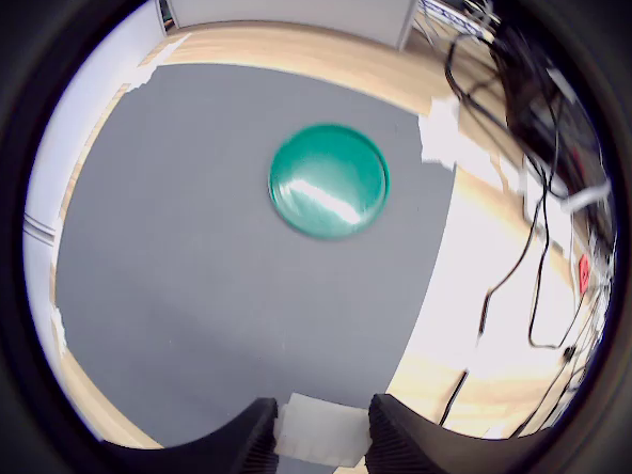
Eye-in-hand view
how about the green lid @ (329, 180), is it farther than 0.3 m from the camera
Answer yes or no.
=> no
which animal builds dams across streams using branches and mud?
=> beavers build dams out of branches and mud.
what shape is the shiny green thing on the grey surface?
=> round, like a disc
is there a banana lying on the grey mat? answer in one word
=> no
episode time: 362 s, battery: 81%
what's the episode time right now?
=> the episode time is 362 s.
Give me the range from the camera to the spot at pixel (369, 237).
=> Estimated at 0.211 m.
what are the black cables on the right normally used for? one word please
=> connecting
